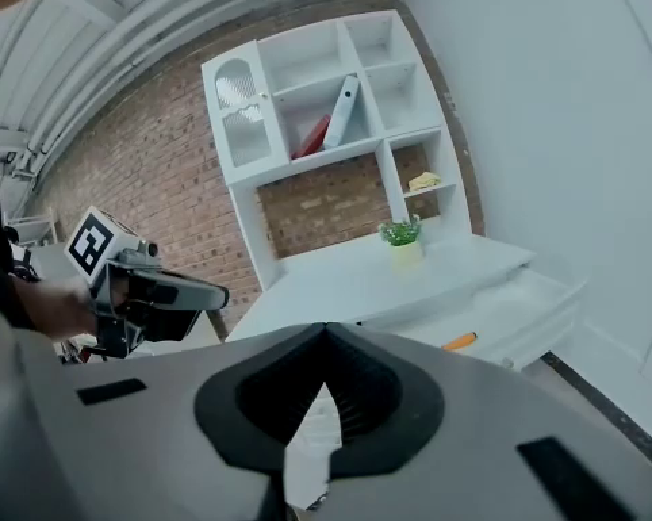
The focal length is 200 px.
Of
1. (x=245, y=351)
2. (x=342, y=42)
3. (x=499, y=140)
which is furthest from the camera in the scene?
(x=499, y=140)

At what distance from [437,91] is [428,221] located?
2.625ft

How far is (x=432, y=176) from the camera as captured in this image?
2.465ft

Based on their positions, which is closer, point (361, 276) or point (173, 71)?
point (361, 276)

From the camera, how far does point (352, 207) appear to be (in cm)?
108.6

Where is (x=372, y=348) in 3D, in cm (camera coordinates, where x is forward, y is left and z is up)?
(8.5, -2.0, -3.8)

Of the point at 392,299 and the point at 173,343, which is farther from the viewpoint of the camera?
the point at 173,343

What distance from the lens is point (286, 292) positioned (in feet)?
2.757

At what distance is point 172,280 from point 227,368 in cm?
17.7

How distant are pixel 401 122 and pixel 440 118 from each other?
255mm

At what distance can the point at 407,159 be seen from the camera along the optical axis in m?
0.986

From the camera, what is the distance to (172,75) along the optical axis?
2.826 feet

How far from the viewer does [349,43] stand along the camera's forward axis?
0.581 meters

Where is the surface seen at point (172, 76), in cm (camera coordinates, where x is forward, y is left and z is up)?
(86.5, 110.7, 123.1)

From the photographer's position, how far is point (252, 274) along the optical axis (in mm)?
1235

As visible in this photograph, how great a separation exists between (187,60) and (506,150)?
2.042m

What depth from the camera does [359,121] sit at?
0.858m

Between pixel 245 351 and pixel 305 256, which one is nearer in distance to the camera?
pixel 245 351

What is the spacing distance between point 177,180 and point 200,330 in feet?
3.114

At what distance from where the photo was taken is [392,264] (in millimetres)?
789

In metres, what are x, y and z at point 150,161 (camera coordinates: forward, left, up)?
(1.053, 1.233, 0.632)

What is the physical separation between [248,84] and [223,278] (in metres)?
1.103

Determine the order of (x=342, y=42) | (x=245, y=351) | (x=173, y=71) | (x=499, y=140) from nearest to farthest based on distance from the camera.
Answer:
(x=245, y=351), (x=342, y=42), (x=499, y=140), (x=173, y=71)
